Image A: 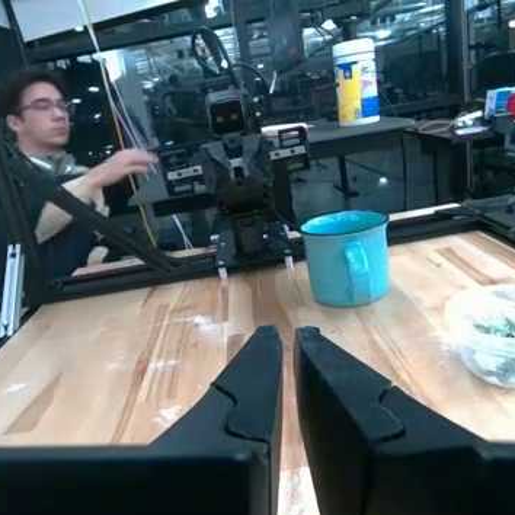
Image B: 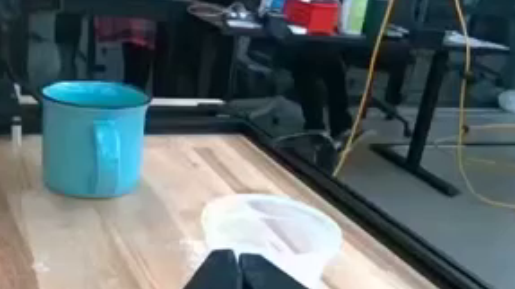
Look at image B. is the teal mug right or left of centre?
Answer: Left
